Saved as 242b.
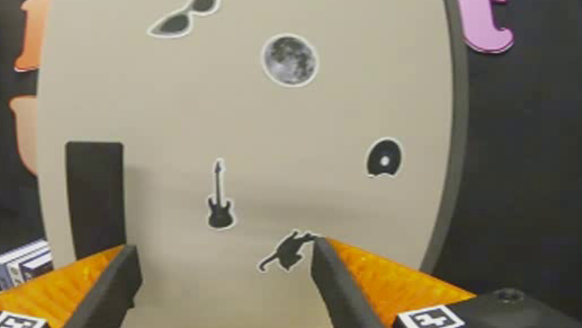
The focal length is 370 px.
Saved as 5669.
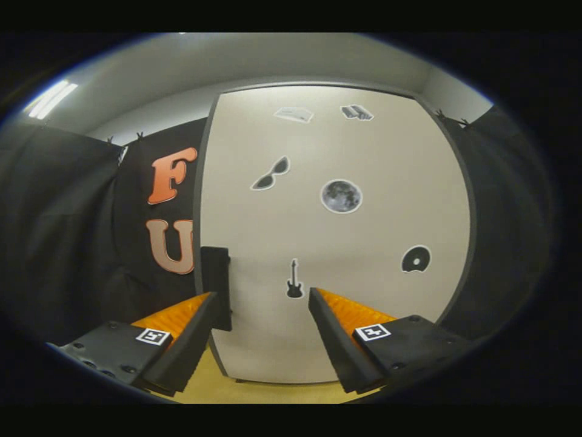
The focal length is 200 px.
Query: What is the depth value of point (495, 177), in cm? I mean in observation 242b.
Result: 85.4 cm
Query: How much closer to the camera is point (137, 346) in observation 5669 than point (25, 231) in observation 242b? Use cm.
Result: 92.1 cm
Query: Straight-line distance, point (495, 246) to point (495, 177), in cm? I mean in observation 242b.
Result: 22.2 cm
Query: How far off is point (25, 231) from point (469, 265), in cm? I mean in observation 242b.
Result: 135.6 cm
